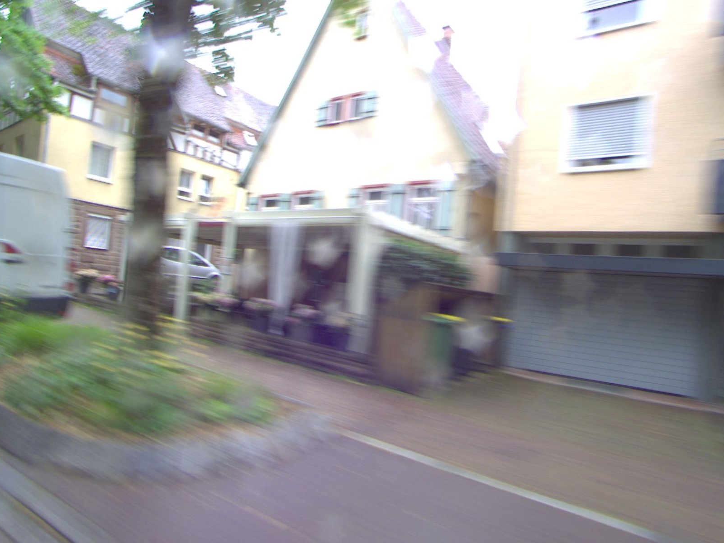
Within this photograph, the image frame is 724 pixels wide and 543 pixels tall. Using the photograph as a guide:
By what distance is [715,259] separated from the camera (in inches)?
323

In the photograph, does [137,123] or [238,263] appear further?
[238,263]

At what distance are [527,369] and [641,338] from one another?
224 centimetres

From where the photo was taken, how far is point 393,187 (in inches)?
464

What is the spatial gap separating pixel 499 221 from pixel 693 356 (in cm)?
564

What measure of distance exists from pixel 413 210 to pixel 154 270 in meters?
8.30

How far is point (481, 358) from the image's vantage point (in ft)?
28.6

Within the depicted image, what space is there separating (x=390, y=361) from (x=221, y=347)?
331cm

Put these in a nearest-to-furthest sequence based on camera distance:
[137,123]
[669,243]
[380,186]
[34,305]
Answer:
[137,123]
[34,305]
[669,243]
[380,186]

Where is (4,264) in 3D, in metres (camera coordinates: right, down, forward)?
(-4.66, -0.08, 5.72)

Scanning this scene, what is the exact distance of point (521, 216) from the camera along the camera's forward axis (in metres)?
10.1

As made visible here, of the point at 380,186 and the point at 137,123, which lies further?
the point at 380,186

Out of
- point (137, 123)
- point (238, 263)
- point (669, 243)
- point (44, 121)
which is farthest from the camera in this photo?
point (238, 263)

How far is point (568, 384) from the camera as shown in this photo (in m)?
8.55

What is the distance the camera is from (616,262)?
8.03 m

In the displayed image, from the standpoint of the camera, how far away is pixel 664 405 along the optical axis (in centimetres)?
756

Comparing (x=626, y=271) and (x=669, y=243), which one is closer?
(x=626, y=271)

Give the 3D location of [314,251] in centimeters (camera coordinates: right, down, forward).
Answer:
(-139, -55, 1296)

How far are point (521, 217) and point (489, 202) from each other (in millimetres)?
2035

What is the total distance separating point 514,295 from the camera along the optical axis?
33.3 feet

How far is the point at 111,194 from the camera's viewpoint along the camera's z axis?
1727 centimetres

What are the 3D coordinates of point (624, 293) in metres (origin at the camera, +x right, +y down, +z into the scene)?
(5.22, 0.43, 9.01)

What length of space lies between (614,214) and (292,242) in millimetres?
6447
